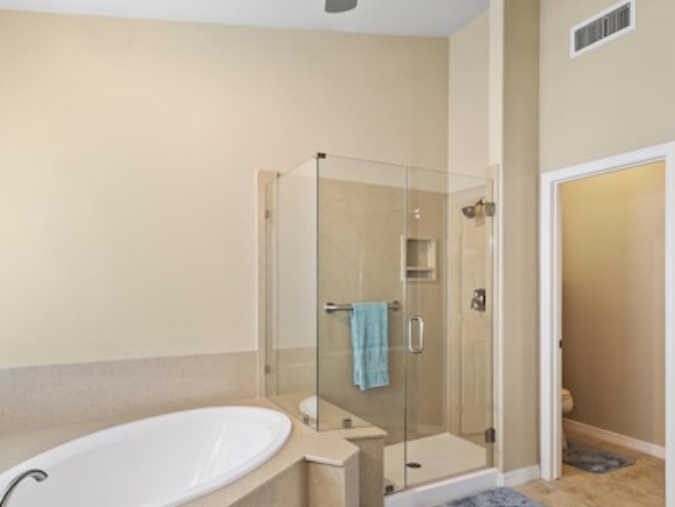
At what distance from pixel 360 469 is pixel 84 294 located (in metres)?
1.80

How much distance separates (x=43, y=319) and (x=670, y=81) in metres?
3.48

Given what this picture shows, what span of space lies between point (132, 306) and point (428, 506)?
80.5 inches

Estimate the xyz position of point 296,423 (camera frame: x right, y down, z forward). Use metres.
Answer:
(-0.23, 0.94, 2.64)

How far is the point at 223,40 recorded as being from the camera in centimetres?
318

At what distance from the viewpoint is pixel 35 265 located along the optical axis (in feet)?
8.80

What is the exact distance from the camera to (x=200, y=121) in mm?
3095

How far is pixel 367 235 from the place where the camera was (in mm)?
3096

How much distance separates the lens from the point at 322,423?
105 inches

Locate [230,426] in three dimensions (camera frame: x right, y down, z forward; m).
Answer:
(-0.61, 1.00, 2.74)

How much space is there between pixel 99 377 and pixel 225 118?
1.73 meters

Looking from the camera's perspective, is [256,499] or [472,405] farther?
[472,405]

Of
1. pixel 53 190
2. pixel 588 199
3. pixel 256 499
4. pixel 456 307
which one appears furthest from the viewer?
pixel 588 199

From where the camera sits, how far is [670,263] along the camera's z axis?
96.3 inches

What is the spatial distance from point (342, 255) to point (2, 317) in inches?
74.0

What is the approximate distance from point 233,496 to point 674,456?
215cm

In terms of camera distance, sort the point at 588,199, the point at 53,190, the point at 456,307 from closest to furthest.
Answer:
the point at 53,190, the point at 456,307, the point at 588,199

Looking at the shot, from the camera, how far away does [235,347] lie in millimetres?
3089

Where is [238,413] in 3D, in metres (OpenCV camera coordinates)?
(-0.58, 0.94, 2.80)

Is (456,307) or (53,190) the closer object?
(53,190)

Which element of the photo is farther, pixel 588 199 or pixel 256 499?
pixel 588 199

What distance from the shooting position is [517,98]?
3160 mm

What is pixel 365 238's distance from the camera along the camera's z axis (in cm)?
309
